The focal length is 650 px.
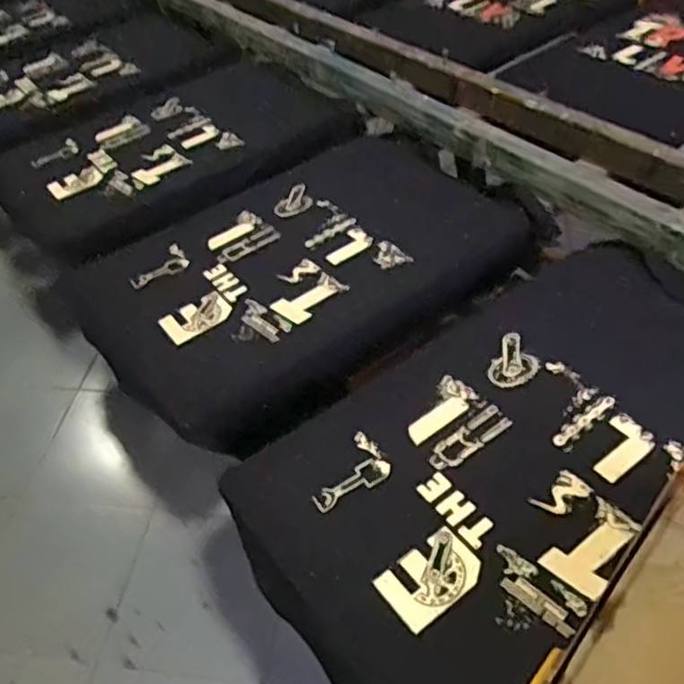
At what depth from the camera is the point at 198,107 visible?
128.8cm

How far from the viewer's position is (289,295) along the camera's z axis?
91.8cm

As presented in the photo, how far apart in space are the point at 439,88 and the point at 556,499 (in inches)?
33.61

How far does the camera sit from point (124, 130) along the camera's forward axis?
1255 millimetres

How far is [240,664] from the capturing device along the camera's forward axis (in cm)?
134.9

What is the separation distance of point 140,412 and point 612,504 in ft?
4.932

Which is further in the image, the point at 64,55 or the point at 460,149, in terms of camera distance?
the point at 64,55

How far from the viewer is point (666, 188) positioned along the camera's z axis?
0.998 metres

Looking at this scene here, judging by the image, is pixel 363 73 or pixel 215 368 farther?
pixel 363 73

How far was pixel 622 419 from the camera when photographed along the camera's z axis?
723 mm

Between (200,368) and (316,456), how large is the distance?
220 millimetres

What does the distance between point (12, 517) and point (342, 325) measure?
136.7cm

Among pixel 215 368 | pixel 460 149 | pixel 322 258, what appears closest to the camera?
pixel 215 368

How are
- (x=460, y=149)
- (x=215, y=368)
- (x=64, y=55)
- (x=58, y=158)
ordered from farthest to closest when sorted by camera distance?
(x=64, y=55)
(x=58, y=158)
(x=460, y=149)
(x=215, y=368)

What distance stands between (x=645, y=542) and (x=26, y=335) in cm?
173.4

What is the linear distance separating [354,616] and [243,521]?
153 millimetres

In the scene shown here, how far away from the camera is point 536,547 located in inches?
25.08

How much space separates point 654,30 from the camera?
1.305 metres

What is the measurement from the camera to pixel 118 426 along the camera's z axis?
74.00 inches

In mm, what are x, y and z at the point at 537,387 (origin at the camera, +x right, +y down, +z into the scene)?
(230, 54, 770)

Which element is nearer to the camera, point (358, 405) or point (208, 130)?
point (358, 405)

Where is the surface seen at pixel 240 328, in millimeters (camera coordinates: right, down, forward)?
(-136, -18, 867)

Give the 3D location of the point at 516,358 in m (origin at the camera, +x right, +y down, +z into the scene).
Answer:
(0.212, 0.020, 0.797)
